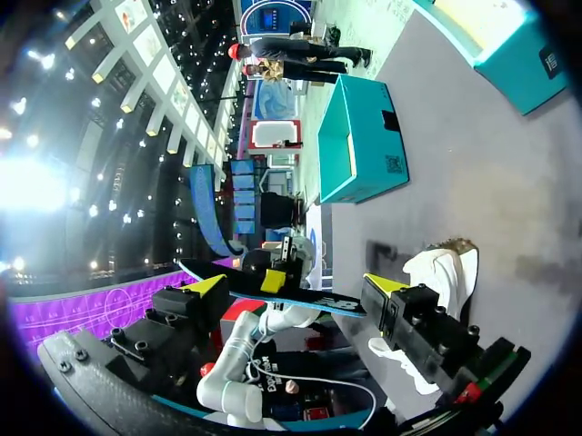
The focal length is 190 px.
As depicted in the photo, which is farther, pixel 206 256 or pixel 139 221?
pixel 206 256

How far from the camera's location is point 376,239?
55.7 centimetres

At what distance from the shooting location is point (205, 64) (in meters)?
6.397

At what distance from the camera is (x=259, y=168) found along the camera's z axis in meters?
8.159

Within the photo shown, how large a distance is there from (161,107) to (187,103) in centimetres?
165.4

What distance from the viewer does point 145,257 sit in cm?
516.8

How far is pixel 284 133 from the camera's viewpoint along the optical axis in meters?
7.904

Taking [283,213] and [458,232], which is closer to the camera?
[458,232]

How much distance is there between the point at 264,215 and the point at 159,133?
526.3 centimetres

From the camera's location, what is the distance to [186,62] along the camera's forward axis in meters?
5.266

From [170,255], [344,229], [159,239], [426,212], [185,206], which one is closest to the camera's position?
[426,212]

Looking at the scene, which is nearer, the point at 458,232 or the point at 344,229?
the point at 458,232

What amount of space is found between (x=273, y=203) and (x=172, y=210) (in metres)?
4.173

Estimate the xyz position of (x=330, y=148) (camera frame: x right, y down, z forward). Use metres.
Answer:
(0.146, -0.252, 0.767)

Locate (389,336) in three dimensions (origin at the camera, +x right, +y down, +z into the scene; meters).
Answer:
(0.044, 0.060, 0.068)

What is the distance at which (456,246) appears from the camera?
22.6cm

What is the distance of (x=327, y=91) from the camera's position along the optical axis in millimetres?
3814

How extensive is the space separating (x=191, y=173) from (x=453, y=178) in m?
8.536

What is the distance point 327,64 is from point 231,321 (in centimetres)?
646.2

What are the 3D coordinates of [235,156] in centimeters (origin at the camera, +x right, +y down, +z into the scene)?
(-280.9, -244.6, 848.6)

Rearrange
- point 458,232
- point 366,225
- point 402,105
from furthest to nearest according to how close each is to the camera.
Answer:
point 366,225
point 402,105
point 458,232

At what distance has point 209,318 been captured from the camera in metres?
0.081

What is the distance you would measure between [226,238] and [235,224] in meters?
0.746
